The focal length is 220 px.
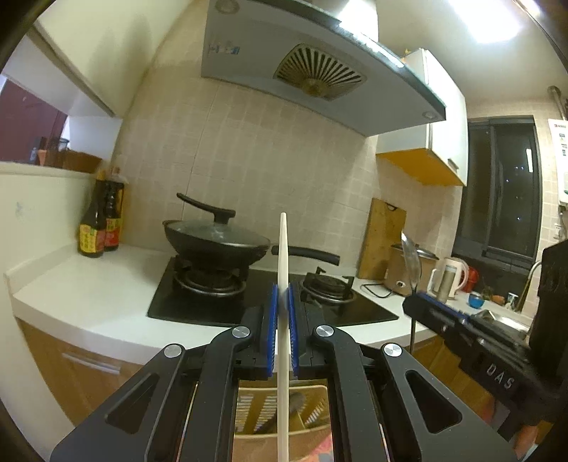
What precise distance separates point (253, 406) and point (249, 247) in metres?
0.352

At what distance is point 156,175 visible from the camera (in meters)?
0.737

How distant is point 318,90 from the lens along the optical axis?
26.99 inches

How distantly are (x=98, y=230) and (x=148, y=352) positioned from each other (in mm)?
456

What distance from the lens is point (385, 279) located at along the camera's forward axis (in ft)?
3.334

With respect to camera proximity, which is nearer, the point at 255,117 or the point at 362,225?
the point at 255,117

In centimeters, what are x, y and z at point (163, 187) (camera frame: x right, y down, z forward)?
(-47.6, -19.3, 75.7)

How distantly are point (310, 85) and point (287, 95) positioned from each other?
19.4 centimetres

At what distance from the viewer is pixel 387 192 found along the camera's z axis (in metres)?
1.158

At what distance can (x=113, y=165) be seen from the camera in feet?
2.135

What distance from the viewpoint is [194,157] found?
0.780 meters

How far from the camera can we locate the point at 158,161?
728mm

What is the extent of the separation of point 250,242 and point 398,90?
0.715 meters

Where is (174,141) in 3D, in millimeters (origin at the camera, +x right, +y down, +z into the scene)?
(-439, -377, 735)

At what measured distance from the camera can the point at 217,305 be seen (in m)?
0.486

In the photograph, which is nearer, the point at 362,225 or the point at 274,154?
the point at 274,154

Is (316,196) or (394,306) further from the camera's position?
(316,196)

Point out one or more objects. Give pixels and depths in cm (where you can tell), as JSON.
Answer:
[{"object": "cutting board", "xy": [382, 238], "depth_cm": 115.1}, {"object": "white bench", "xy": [82, 295]}, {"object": "stove", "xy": [253, 291], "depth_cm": 63.3}, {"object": "black wok", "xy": [217, 240], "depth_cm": 47.0}, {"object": "range hood", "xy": [316, 75], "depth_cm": 63.0}]
